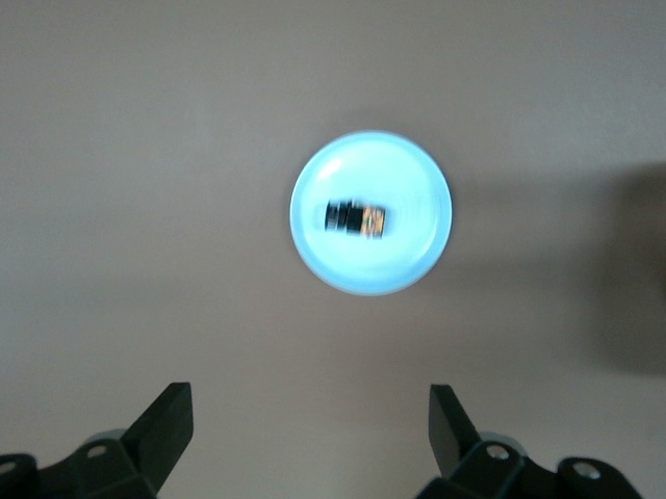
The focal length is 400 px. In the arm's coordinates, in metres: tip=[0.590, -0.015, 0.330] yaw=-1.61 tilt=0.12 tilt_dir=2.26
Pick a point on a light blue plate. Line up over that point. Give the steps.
Light blue plate: at (378, 168)
Where the gripper would land: (352, 259)
Offset right in the image: about 0.032 m
Offset up in the image: about 0.107 m
Image right, in the arm's axes = (cos(yaw), sin(yaw)) = (cos(-1.61), sin(-1.61)) = (-0.039, -0.999)
Image up, in the arm's axes = (-sin(yaw), cos(yaw)) = (0.999, -0.039)
Move = offset right * image right + offset up * image up = 0.032 * (-0.039, -0.999) + 0.107 * (0.999, -0.039) = (0.106, -0.036) m
Goal = tip + move = (0.590, -0.015) + (0.106, -0.036) = (0.696, -0.051) m
Length of the move = sqrt(0.106^2 + (-0.036)^2) = 0.112 m
Lined up to begin with (within 0.02 m)? 0.112 >= 0.02, so no
